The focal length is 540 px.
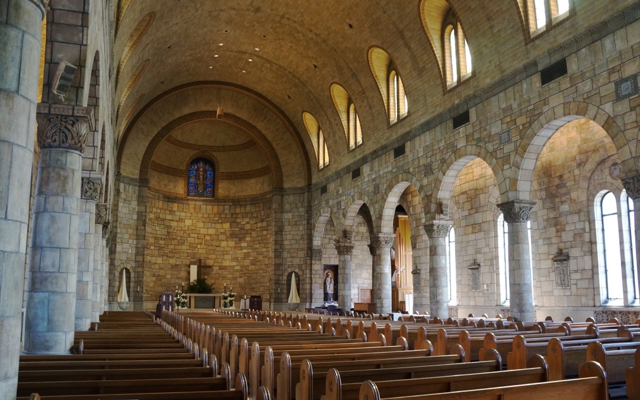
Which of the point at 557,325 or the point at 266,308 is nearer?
the point at 557,325

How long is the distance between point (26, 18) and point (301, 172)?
26.3 metres

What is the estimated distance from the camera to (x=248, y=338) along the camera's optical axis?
30.3ft

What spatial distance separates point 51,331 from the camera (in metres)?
7.97

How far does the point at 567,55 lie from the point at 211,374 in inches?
463

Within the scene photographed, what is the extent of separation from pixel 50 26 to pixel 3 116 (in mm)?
5019

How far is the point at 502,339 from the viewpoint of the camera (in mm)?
8039

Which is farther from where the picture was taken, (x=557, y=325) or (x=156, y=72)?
(x=156, y=72)

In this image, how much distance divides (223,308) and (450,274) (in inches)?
492

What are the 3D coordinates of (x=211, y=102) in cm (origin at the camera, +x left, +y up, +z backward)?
(610, 549, -3034)

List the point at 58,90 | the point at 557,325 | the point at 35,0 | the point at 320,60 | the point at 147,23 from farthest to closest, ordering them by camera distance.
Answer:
the point at 320,60
the point at 147,23
the point at 557,325
the point at 58,90
the point at 35,0

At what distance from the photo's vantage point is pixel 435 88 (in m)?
18.4

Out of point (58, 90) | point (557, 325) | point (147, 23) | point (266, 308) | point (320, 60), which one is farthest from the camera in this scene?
point (266, 308)

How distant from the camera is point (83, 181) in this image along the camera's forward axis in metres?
12.5

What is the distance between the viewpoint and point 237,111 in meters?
30.8

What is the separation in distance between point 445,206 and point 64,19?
12847 millimetres

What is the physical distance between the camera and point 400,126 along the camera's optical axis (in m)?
20.7

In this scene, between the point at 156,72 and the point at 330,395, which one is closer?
the point at 330,395

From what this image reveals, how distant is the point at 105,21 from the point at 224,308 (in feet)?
65.3

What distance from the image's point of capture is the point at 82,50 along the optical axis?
339 inches

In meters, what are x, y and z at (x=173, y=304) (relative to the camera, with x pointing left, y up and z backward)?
(7.10, -5.08, -26.17)

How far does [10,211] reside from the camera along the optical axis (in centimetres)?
424

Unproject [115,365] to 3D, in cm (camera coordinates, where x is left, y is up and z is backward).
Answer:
(213, -172, -563)
